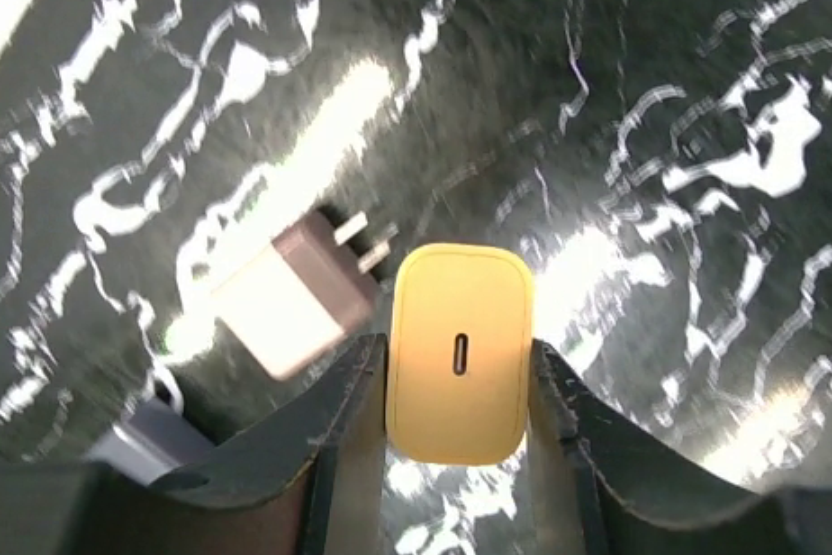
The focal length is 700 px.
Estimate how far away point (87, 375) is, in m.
0.27
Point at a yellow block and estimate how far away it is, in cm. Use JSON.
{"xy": [463, 298], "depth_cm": 13.3}
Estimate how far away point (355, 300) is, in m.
0.23
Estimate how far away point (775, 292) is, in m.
0.26
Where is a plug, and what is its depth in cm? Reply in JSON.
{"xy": [305, 292], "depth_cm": 23.2}
